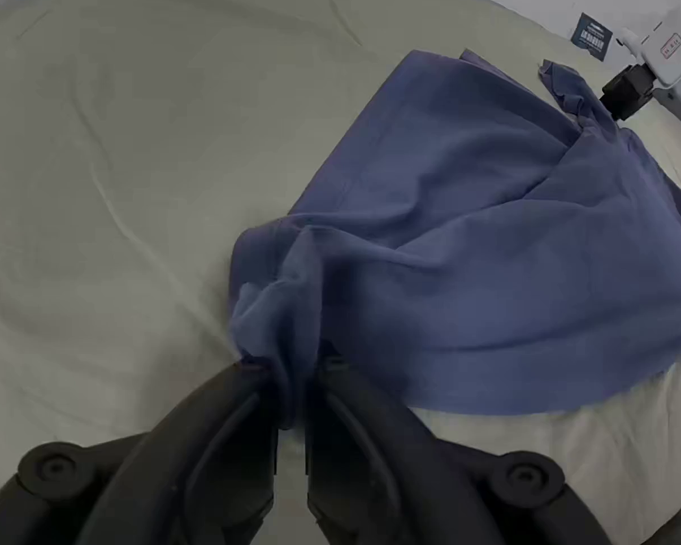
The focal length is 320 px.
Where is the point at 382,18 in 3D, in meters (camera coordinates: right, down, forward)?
(0.064, -0.307, 0.309)

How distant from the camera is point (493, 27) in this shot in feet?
1.43

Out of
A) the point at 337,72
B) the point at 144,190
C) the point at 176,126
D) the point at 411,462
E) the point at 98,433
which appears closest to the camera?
the point at 411,462

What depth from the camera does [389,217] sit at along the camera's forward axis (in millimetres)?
153

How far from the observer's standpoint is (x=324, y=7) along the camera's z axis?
29.5 centimetres

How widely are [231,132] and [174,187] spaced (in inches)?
2.01

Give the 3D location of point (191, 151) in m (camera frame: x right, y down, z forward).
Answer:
(-0.082, -0.065, 0.154)

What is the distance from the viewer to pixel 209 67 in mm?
191

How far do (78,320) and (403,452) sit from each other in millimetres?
129

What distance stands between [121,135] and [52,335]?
12.4cm

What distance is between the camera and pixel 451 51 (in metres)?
0.29

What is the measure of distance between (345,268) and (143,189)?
0.356 feet

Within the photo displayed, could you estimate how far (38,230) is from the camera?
0.365 ft

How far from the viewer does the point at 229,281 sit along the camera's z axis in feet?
0.43

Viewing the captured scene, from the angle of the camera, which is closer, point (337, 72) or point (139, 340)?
point (139, 340)

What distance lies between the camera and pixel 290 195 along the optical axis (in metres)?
0.16

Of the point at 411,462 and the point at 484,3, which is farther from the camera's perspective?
the point at 484,3

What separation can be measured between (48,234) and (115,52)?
19.6cm

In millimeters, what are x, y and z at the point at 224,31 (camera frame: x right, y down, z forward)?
(-103, -220, 223)

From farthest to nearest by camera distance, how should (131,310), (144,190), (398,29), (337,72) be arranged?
(398,29)
(337,72)
(144,190)
(131,310)

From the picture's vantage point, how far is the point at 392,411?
0.08 meters

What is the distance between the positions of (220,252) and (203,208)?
0.03m

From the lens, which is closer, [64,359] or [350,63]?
[64,359]
